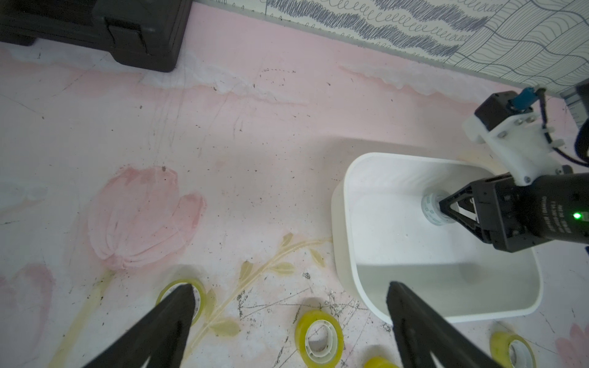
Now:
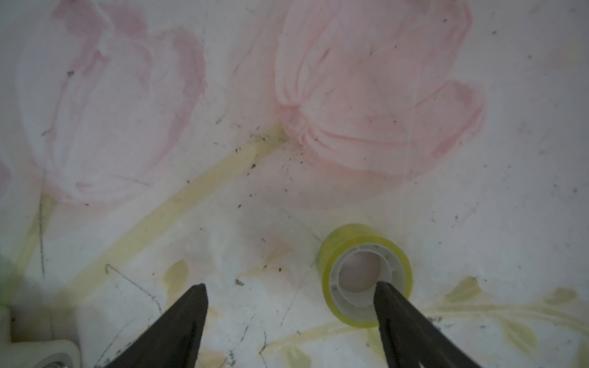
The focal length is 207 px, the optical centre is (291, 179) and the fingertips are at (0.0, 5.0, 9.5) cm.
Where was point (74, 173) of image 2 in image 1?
out of view
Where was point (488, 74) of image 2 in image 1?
[196, 185]
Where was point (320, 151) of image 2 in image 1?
[136, 264]
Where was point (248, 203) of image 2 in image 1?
[107, 318]
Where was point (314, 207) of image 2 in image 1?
[147, 292]
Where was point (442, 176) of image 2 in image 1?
[202, 232]
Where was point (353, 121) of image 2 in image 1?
[146, 241]
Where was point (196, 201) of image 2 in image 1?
[73, 342]
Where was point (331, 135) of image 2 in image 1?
[138, 254]
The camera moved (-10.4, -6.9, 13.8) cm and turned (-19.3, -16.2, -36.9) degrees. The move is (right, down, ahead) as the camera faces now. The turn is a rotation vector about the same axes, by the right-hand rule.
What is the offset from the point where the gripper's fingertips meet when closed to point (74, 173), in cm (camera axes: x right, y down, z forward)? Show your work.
Match in image 1: out of view, so can't triangulate
Estimated depth: about 10.5 cm
Right of the camera = (x - centre x) * depth / focal length = (74 - 291) * 10.5 / 207 = -11.0 cm
Down from the camera = (y - centre y) * depth / focal length = (173 - 179) * 10.5 / 207 = -0.3 cm
From the fingertips = (right, down, depth) - fingertips = (-11.0, -0.3, 10.5) - (0.0, 5.0, 9.5) = (-11.0, -5.3, 1.0) cm
Between the fingers? no
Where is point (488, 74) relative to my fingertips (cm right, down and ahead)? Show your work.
Match in image 1: (196, 185)
Lens distortion: small
Without the rotation = (196, 185) rotated by (19.3, 16.2, 36.9) degrees = (289, 78)
Shift in x = 289 - 488 = -199 px
Pixels from centre = 289 - 291 = -2 px
Depth = (focal length * move right - pixels from centre * move ahead) / shift = (207 * (-10.4) - (-2) * 13.8) / (-199) = (-2152.8 - (-27.6)) / (-199) = -2125.2 / (-199) = 10.7 cm
Right of the camera: about 10.3 cm
Down from the camera: about -5.1 cm
From the fingertips = (right, down, depth) - fingertips = (10.3, -5.1, 10.7) - (0.0, 5.0, 9.5) = (10.3, -10.1, 1.2) cm
Between the fingers? no
